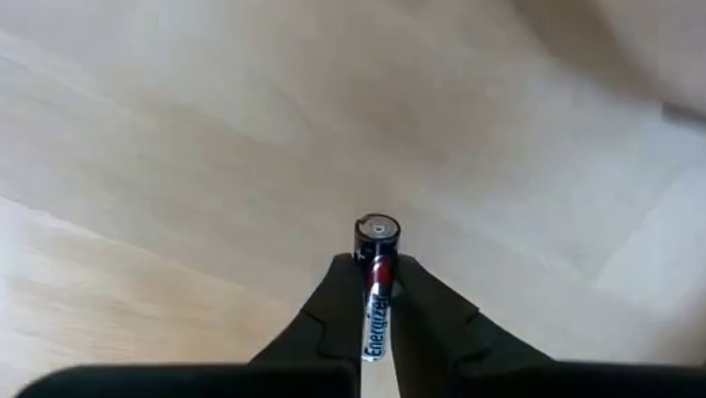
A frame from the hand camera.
[request] Work out how far the point at (216, 40) is from the camera's viewpoint.
[reply] 10.8 centimetres.
[request] which is nearer, the point at (289, 79) or the point at (266, 260)
[reply] The point at (289, 79).
[request] Estimate, in the real 3D scene, the distance from the point at (440, 264) to the point at (306, 82).
[reply] 6.9 centimetres.
[request] Looking at this photo, what's the depth of the point at (98, 232)?
[reply] 12.6 centimetres.
[request] is the point at (440, 264) nearer to camera compared to the point at (306, 82)
(yes/no)
[reply] No.
[request] What's the range from the camera to the point at (16, 167)?
[reply] 11.7 centimetres.
[request] Any idea how far the point at (216, 40) is from the point at (16, 167)?
[reply] 6.7 centimetres.
